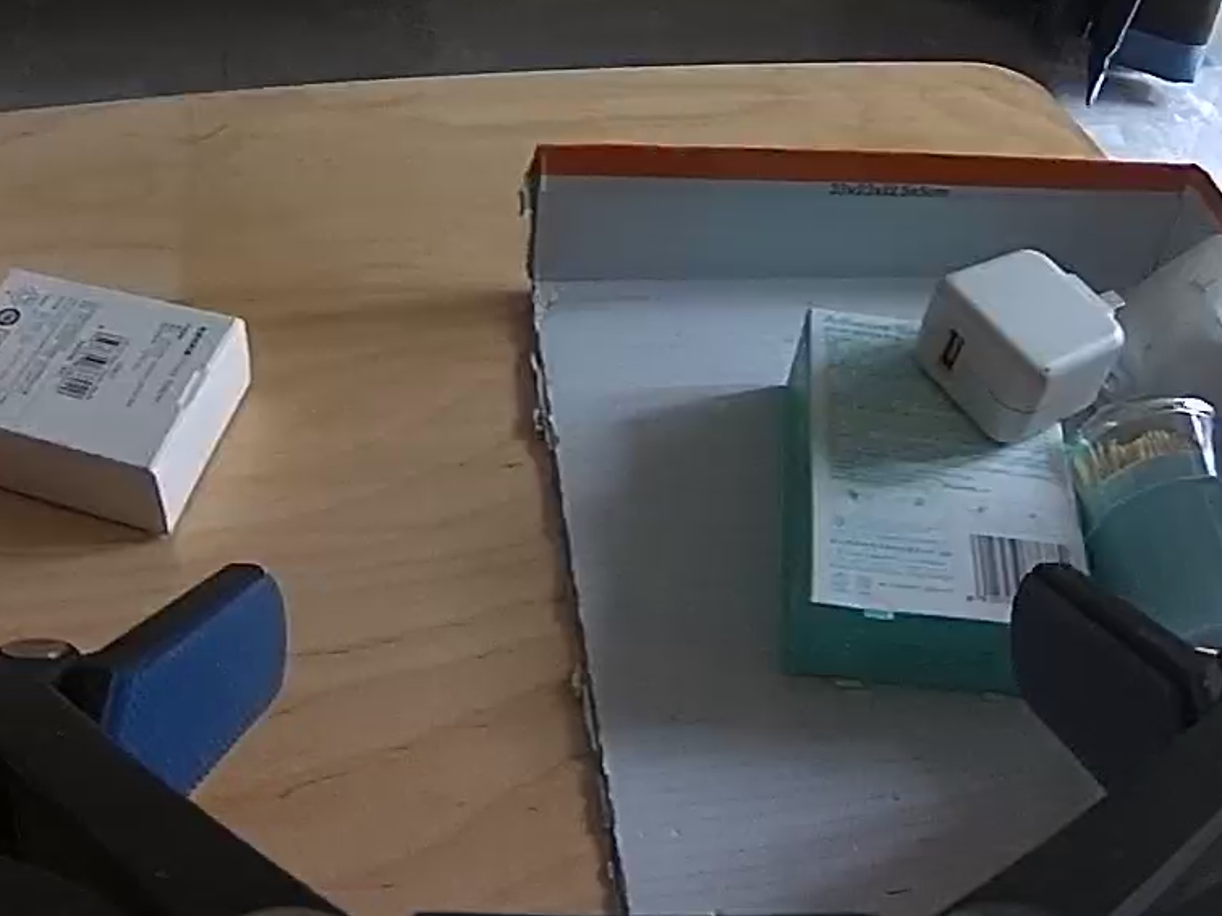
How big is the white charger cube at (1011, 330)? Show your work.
Physical size ≈ 4.9 cm
Edges: (958, 268), (1082, 412)
Apparent size = √((1082 − 958)² + (412 − 268)²) = 190 px
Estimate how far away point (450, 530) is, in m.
0.297
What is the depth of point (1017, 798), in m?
0.253
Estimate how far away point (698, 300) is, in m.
0.367
